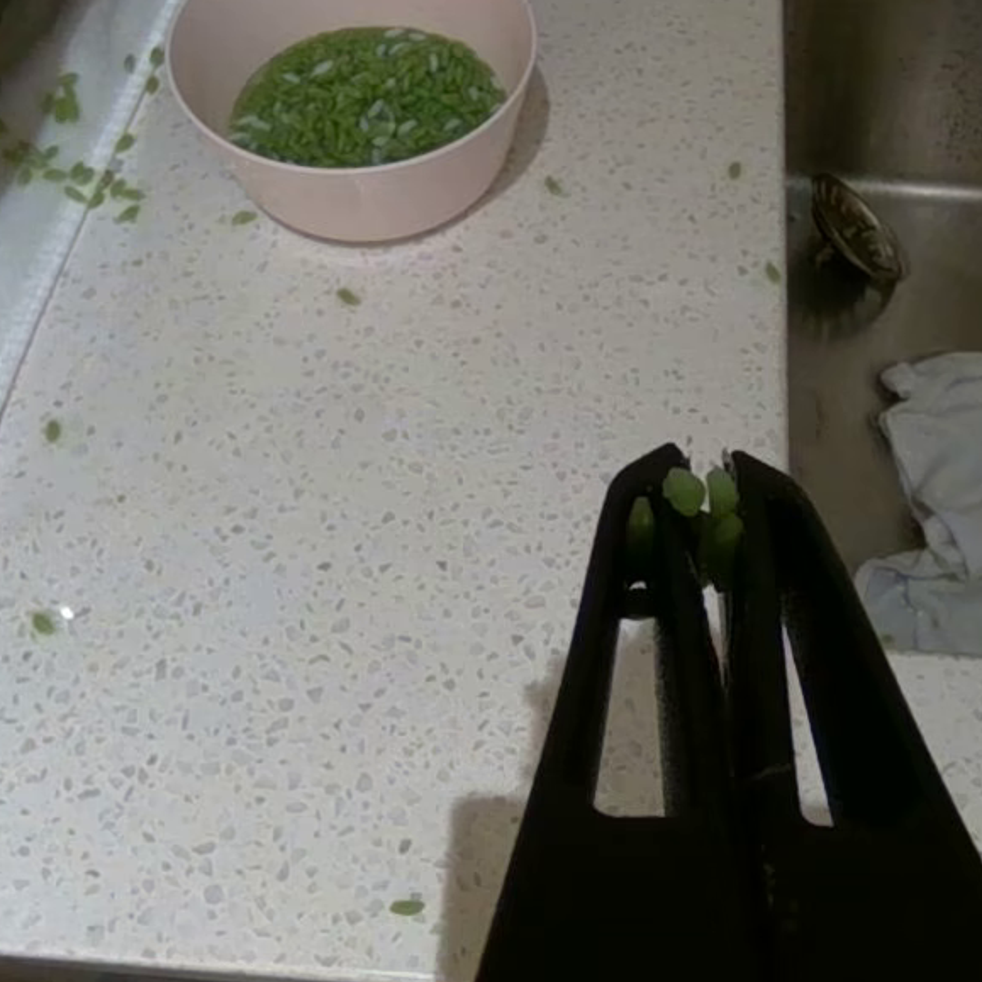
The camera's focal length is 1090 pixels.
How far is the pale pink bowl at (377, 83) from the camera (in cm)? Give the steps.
True span ≈ 12.3 cm
Edge pixels: (175, 22), (515, 126)
Span in the image = √((515 − 175)² + (126 − 22)²) = 356 px
Distance from the camera = focal length × true span / span in the image = 1090 × 12.3 / 356 = 37.7 cm
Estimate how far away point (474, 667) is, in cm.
32.2
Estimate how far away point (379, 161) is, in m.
0.375
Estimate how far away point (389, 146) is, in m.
0.378
